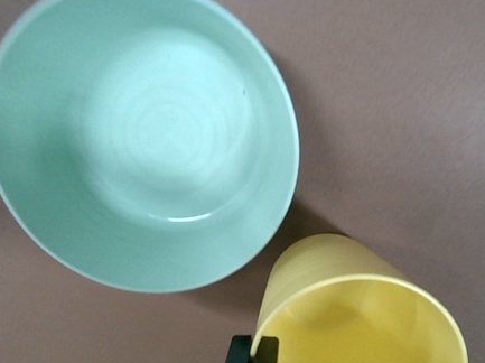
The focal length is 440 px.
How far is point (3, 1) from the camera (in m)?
0.19
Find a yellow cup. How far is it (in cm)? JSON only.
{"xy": [361, 333], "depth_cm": 21.7}
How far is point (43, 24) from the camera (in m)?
0.15
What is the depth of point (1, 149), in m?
0.17
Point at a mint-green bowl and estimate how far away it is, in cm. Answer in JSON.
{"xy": [139, 128], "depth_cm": 20.4}
